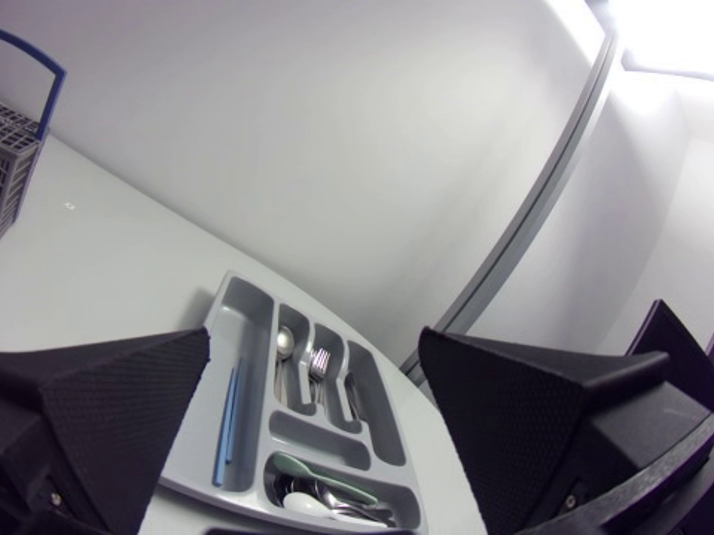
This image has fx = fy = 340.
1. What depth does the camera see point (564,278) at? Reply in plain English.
It's roughly 113.2 cm from the lens.
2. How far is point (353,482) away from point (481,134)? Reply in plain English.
Approximately 87.6 cm.
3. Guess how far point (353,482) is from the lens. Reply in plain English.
Approximately 29.7 cm.
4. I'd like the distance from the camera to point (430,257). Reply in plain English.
Somewhere near 94.6 cm.
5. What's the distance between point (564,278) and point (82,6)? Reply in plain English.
Around 175.6 cm.
